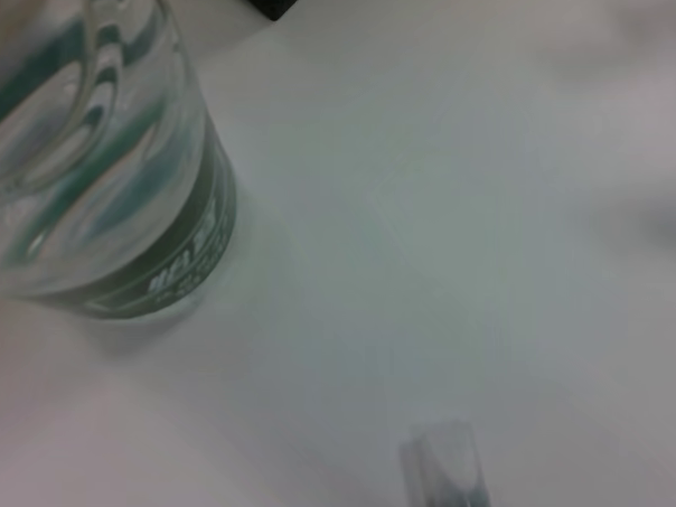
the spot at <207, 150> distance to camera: 13.6 cm
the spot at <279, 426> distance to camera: 19.6 cm
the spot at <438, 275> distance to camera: 20.5 cm
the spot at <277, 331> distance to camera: 20.1 cm
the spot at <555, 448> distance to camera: 19.7 cm
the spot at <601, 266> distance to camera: 20.6 cm
